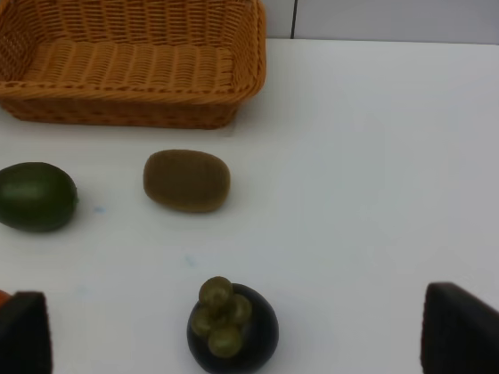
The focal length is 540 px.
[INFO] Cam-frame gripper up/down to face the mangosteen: down
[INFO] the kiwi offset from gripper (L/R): 3.2 cm to the left
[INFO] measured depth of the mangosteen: 34.8 cm
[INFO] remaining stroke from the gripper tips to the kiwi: 32.1 cm
